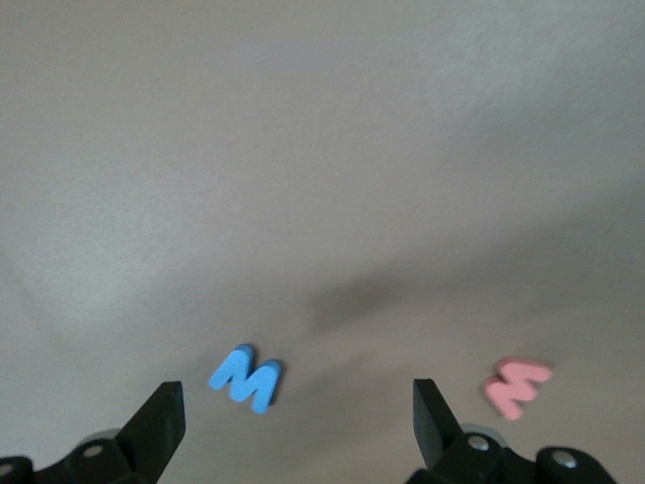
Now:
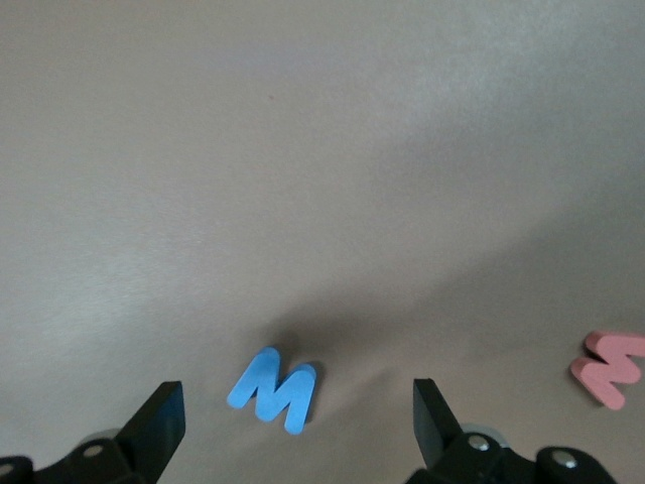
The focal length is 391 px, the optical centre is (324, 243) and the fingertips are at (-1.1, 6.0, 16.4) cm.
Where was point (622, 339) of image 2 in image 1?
[525, 366]
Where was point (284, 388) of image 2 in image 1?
[253, 378]
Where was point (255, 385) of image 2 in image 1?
[230, 373]
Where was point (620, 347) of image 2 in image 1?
[523, 372]
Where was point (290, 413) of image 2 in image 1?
[257, 398]
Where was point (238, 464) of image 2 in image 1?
[213, 432]
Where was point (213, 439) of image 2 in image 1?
[195, 411]
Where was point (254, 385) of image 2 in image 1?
[230, 373]
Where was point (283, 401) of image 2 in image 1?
[252, 388]
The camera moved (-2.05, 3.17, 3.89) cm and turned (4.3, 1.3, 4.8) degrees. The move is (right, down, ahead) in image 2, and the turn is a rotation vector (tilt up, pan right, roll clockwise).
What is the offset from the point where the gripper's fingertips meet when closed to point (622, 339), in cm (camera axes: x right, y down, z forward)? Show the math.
Same point in image 1: (525, 366)
Lens distortion: small
Without the rotation = (525, 366) rotated by (-4.3, -1.3, -4.8) degrees = (530, 380)
Parallax in x = 530 − 622 = -92 px
Pixels from centre = 530 − 324 = 206 px
Depth = (focal length × move right − pixels from centre × move ahead) / parallax = (391 × (-2.05) − 206 × 3.89) / (-92) = (-801.55 − 801.34) / (-92) = -1602.89 / (-92) = 17.4 cm
Right of the camera = (x − centre x) × depth / focal length = (622 − 324) × 17.4 / 391 = 13.3 cm
Down from the camera = (y − centre y) × depth / focal length = (339 − 243) × 17.4 / 391 = 4.3 cm
Offset = (right, down, depth) − fingertips = (13.3, 4.3, 17.4) − (-1.1, 6.0, 16.4) = (14.4, -1.7, 1.0) cm
Is that point where the fingertips would close? no
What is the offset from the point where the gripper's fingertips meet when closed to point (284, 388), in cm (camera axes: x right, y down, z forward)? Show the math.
Same point in image 1: (253, 378)
Lens distortion: small
Without the rotation = (253, 378) rotated by (-4.3, -1.3, -4.8) degrees = (255, 419)
Parallax in y = 419 − 388 = 31 px
Pixels from centre = 419 − 243 = 176 px
Depth = (focal length × move down − pixels from centre × move ahead) / parallax = (391 × 3.17 − 176 × 3.89) / 31 = (1239.47 − 684.64) / 31 = 554.83 / 31 = 17.9 cm
Right of the camera = (x − centre x) × depth / focal length = (284 − 324) × 17.9 / 391 = -1.8 cm
Down from the camera = (y − centre y) × depth / focal length = (388 − 243) × 17.9 / 391 = 6.6 cm
Offset = (right, down, depth) − fingertips = (-1.8, 6.6, 17.9) − (-1.1, 6.0, 16.4) = (-0.7, 0.6, 1.5) cm
Is that point where the fingertips would close? maybe
